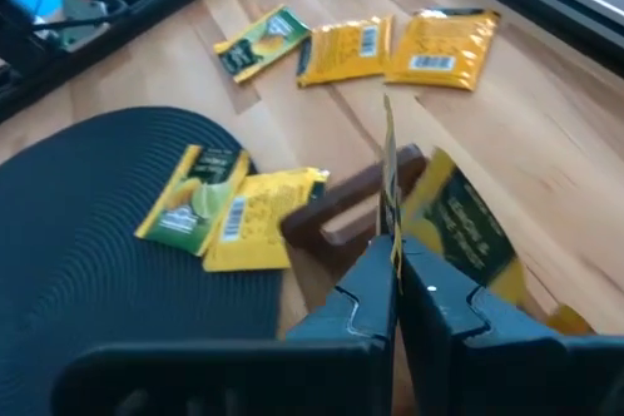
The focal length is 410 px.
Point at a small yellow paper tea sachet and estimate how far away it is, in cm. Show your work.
Pixel: (181, 223)
Edges: (168, 245), (220, 149)
Size in pixels = sqrt((220 - 168)^2 + (245 - 149)^2) = 109 px
Physical size: about 7.6 cm
Distance from the camera = focal length * physical size / size in pixels = 410 * 7.6 / 109 = 28.6 cm
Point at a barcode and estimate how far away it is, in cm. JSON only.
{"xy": [422, 63], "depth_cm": 27.9}
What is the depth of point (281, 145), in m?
0.29
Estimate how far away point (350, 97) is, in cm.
29.0
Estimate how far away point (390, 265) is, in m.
0.09
